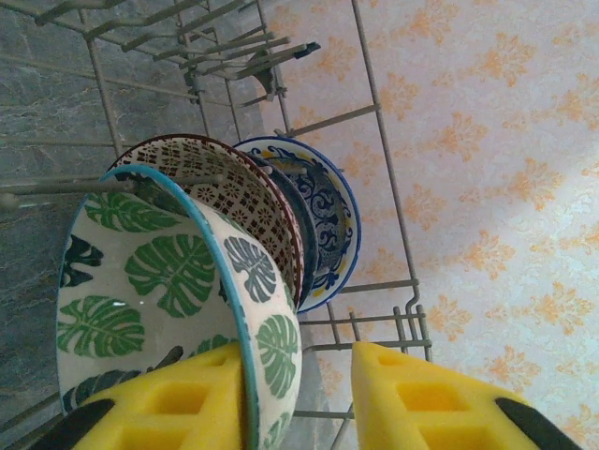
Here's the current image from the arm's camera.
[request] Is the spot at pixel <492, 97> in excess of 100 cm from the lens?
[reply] no
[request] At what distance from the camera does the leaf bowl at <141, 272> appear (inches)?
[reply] 6.7
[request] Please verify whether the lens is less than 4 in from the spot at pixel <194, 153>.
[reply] no
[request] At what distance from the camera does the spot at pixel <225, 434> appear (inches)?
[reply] 2.4
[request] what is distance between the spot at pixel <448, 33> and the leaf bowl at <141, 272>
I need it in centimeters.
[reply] 42.6
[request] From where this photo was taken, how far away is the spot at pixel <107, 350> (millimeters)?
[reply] 164
